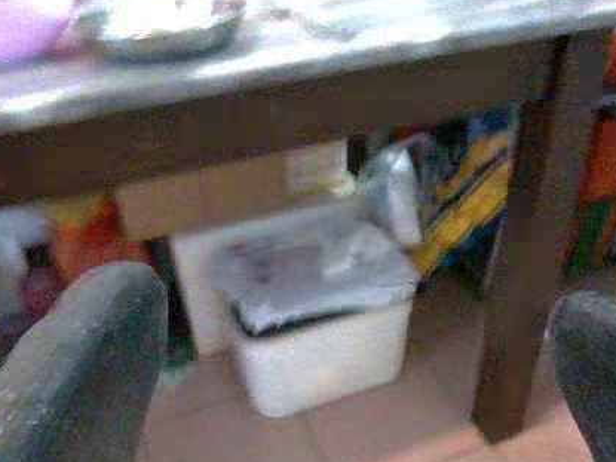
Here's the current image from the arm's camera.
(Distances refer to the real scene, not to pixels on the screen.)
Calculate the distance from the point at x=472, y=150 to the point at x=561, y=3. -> 43.5 cm.
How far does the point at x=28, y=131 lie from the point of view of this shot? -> 48.3 cm.
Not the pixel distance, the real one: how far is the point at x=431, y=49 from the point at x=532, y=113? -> 22.2 cm.
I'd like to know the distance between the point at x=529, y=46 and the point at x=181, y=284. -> 73.6 cm.
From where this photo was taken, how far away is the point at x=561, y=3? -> 62.2 cm.
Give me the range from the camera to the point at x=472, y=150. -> 104.5 cm.
